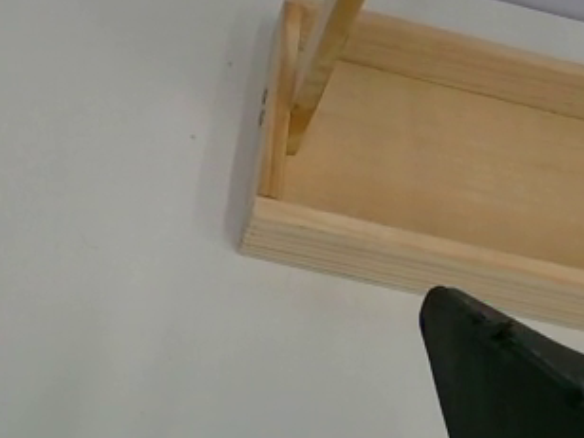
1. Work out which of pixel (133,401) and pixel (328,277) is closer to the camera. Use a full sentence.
In this photo, of pixel (133,401) and pixel (328,277), the one closer to the camera is pixel (133,401).
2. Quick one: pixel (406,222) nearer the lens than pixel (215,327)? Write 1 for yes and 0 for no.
0
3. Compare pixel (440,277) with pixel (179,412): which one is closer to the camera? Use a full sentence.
Comparing how far pixel (440,277) and pixel (179,412) are from the camera, the nearer is pixel (179,412).
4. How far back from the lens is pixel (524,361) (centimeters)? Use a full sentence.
Pixel (524,361) appears at a camera distance of 11.1cm.
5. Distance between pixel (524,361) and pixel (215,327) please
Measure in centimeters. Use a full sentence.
Going straight from pixel (524,361) to pixel (215,327) covers 38.8cm.
